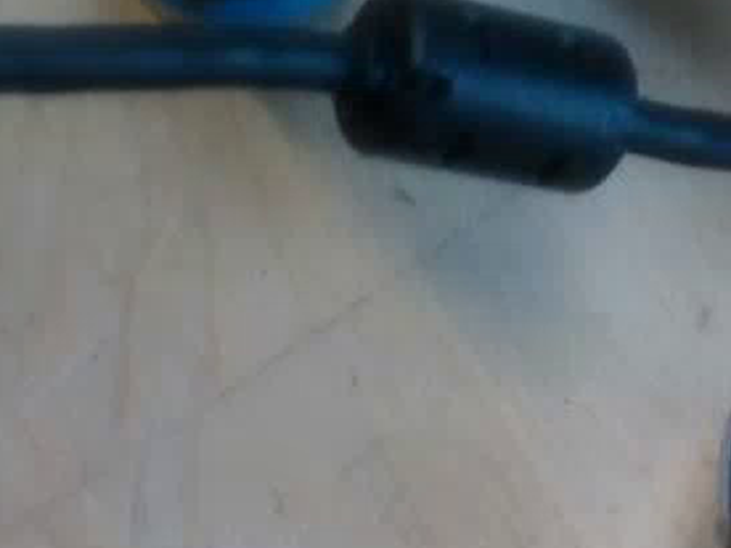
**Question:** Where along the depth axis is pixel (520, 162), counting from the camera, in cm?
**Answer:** Approximately 21.1 cm.

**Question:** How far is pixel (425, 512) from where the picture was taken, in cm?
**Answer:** It's roughly 27.0 cm from the lens.

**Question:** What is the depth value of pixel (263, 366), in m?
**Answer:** Depth: 0.283 m.

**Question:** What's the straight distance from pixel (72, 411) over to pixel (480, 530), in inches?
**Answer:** Just about 2.8 in.

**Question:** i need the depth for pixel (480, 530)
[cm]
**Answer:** It's about 26.9 cm away.

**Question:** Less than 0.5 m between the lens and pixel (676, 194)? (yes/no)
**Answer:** yes

